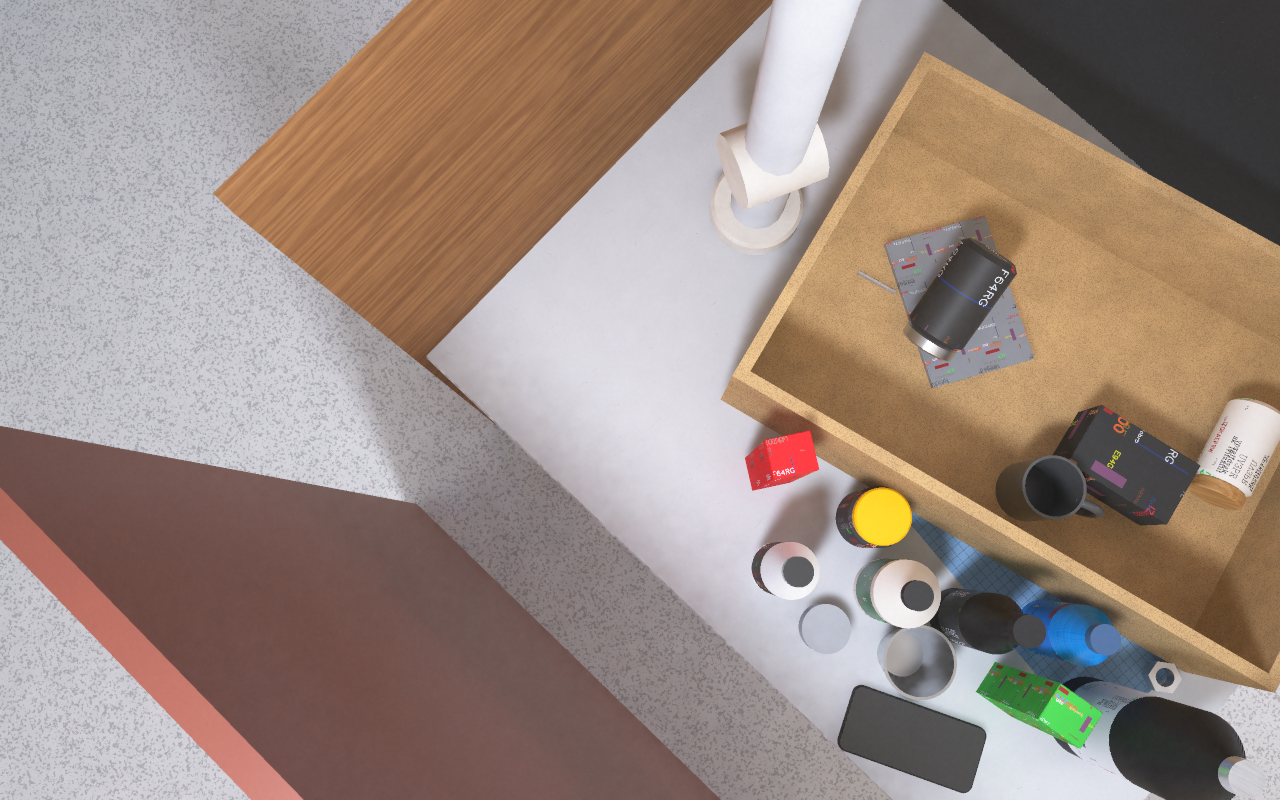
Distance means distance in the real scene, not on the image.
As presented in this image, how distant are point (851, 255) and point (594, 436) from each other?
1.218 feet

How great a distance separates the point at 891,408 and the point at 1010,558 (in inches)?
8.33

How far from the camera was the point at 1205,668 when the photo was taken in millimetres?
1074

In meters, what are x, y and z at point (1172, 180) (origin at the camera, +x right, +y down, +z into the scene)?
(0.672, -0.277, 1.312)

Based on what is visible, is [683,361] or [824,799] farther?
[824,799]

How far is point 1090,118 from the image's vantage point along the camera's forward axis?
1.336 metres

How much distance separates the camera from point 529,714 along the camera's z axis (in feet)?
3.914

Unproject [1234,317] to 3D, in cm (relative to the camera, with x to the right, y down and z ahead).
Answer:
(69.0, -9.6, 120.5)

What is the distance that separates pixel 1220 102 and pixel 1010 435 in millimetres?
430

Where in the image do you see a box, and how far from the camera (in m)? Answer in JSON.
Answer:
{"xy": [781, 460], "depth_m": 0.991}

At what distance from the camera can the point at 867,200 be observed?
123.7 cm

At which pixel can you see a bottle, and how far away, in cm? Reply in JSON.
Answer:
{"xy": [986, 621], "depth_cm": 100.6}

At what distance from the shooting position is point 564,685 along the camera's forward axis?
1.535m

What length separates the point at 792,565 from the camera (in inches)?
39.59

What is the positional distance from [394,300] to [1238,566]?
954 mm

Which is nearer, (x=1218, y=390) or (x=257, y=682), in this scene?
(x=257, y=682)

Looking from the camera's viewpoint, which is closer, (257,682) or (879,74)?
(257,682)

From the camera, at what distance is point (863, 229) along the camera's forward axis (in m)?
1.232

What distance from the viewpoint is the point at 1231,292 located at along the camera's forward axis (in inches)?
45.65
